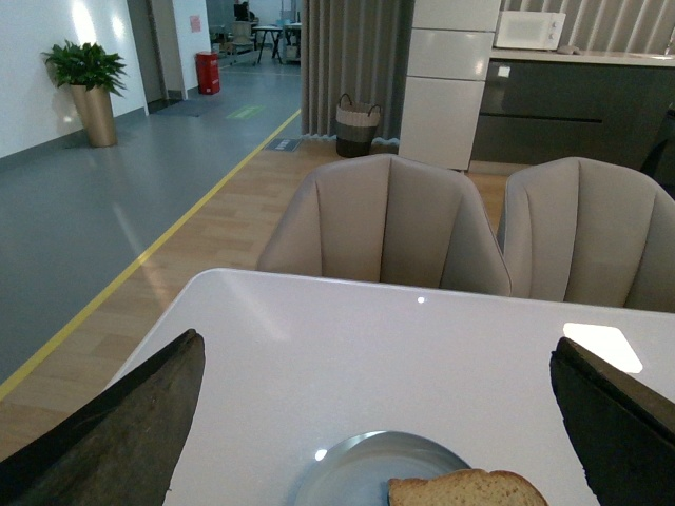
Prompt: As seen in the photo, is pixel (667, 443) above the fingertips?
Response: No.

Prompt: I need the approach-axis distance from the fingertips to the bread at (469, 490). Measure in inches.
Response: 5.8 inches.

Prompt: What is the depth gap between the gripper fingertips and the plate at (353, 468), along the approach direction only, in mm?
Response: 190 millimetres.

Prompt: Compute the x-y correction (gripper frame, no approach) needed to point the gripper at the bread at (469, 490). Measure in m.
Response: 0.113 metres right / 0.307 metres down.

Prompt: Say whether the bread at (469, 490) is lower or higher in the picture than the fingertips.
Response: Lower.

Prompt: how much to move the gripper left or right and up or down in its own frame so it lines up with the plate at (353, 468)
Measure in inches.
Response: 0.4 inches right / 13.3 inches down.

